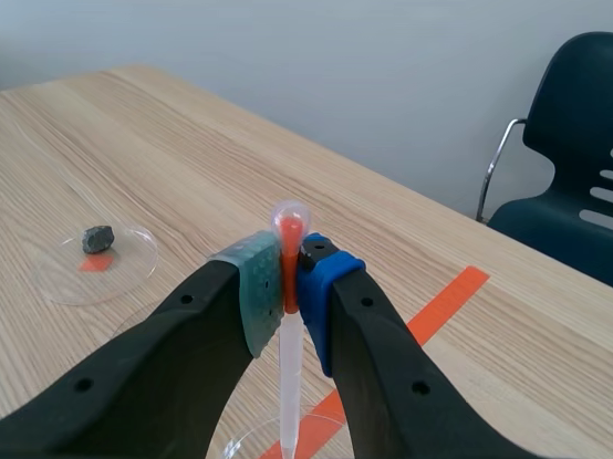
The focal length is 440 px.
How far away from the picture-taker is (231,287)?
0.096 metres

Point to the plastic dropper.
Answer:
[290, 353]

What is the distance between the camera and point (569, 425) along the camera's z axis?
252mm

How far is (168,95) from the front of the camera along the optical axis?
645 mm

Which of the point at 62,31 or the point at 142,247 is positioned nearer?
the point at 142,247

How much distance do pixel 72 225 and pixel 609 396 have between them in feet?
1.459

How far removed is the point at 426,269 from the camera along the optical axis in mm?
361

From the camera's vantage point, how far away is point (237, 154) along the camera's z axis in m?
0.509

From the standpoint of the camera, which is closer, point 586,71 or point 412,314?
point 412,314

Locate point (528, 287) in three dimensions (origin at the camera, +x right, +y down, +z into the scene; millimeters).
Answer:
(183, 47, 345)

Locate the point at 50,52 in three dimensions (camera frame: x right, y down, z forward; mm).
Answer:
(-553, -383, 969)

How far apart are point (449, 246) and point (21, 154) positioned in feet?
1.548

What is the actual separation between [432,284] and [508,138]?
0.677 metres

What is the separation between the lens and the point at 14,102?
61.3 centimetres

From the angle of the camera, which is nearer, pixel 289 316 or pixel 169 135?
pixel 289 316

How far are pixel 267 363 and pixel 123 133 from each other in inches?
15.21

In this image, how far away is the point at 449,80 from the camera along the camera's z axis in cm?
89.2

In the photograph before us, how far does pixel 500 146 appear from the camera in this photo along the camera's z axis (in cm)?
82.1
